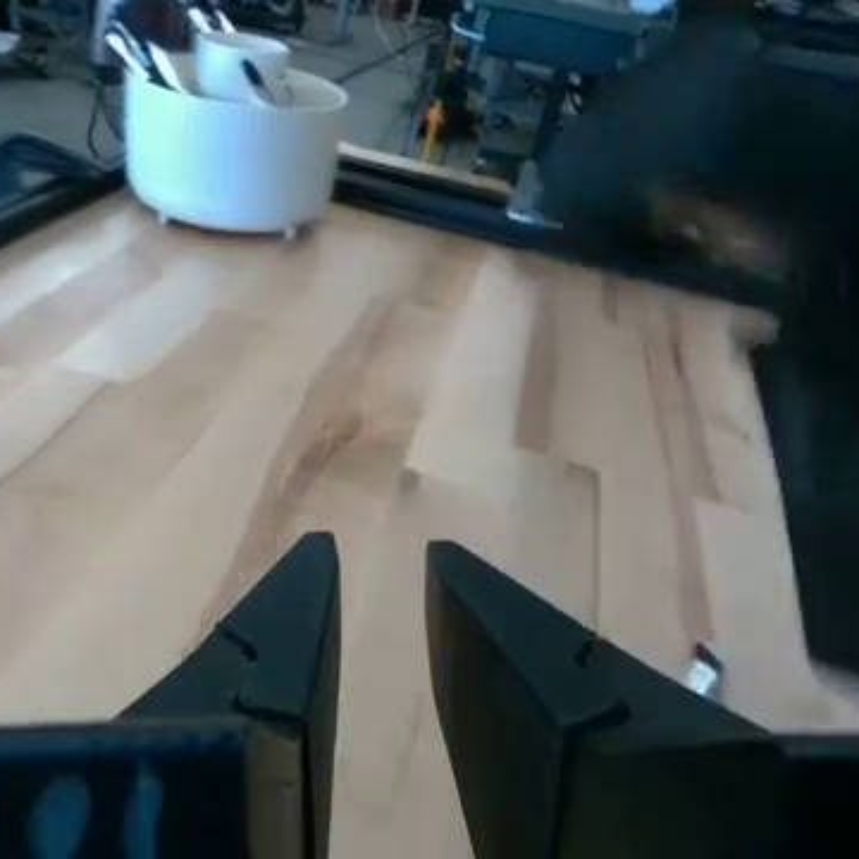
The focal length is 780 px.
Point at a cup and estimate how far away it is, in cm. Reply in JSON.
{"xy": [223, 48], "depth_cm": 47.9}
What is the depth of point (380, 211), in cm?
61.5
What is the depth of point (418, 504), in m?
0.33
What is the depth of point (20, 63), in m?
3.87
